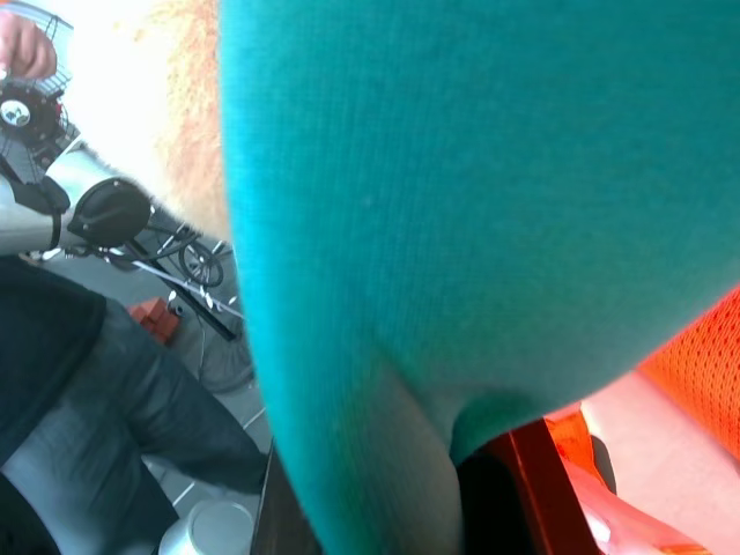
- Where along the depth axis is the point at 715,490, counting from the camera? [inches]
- About 8.3 inches.
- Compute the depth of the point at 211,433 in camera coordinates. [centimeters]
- About 82.8 centimeters.
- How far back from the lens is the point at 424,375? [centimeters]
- About 5.6 centimeters.
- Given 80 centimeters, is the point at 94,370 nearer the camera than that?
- Yep.
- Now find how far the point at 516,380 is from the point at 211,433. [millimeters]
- About 867 millimeters.
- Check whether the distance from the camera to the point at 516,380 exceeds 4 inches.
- Nope.
